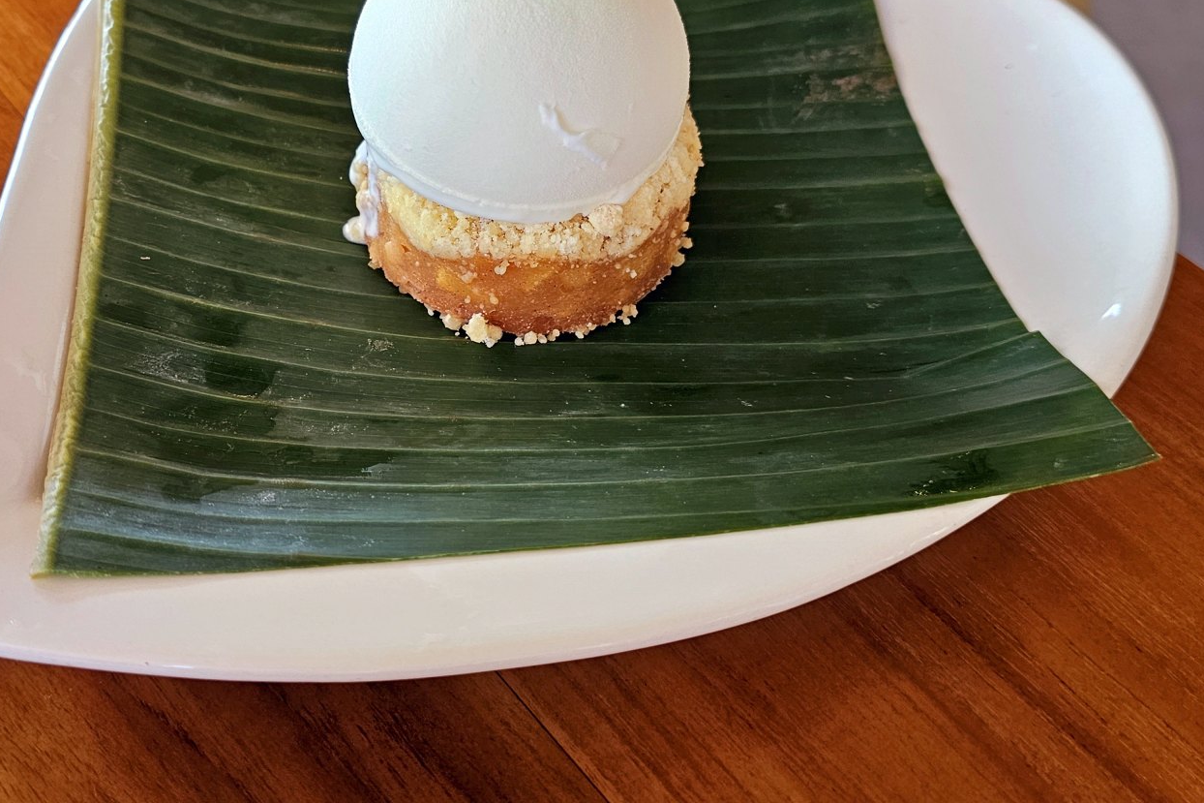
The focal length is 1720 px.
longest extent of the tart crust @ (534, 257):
59 millimeters
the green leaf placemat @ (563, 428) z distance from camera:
301 millimeters
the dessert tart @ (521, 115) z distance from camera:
296 millimeters
